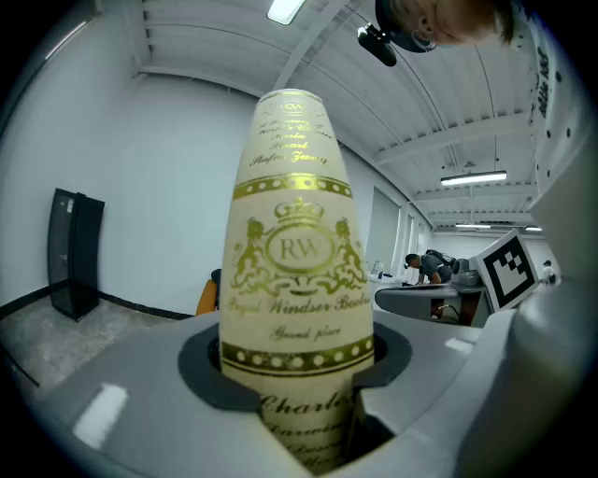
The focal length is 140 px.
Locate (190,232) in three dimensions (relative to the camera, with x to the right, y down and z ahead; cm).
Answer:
(-99.2, -3.1, 112.1)

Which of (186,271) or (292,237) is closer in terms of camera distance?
(292,237)

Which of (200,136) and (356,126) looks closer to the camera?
(200,136)

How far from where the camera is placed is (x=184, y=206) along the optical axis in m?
1.09

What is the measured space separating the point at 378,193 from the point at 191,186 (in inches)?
121.06

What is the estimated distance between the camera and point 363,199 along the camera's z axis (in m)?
2.18

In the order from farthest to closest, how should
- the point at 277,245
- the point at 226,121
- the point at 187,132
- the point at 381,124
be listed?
the point at 381,124 → the point at 226,121 → the point at 187,132 → the point at 277,245

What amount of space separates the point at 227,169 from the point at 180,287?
4.080ft

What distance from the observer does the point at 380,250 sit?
268.6 centimetres

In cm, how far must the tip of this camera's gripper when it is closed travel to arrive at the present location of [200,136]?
177.0

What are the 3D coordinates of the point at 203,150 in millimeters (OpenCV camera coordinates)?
(-943, -858, 1127)

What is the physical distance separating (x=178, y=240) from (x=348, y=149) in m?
2.58

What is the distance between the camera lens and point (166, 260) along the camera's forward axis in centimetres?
101.7

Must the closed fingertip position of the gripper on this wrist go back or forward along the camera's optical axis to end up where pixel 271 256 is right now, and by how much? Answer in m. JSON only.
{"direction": "back", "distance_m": 0.055}

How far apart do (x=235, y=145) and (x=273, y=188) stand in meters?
1.67

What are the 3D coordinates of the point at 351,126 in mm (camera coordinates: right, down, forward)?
(785, -1595, 1665)

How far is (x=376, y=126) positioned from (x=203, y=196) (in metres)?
2.34

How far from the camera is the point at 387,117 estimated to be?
1.32 meters

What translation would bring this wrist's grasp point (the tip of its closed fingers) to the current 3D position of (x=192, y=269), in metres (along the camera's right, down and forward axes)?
(-0.991, 0.259, 1.022)

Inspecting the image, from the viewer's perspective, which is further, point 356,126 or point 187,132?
point 356,126

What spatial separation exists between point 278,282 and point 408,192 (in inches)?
155.28

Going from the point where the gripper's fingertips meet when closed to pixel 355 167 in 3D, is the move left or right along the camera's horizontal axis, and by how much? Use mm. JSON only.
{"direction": "right", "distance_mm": 945}

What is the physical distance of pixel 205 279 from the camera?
3.880ft

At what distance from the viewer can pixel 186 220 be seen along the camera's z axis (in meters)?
1.10

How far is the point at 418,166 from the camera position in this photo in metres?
1.98

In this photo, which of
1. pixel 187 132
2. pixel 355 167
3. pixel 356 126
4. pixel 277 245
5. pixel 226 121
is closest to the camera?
pixel 277 245

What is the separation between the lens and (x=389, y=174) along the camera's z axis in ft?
7.60
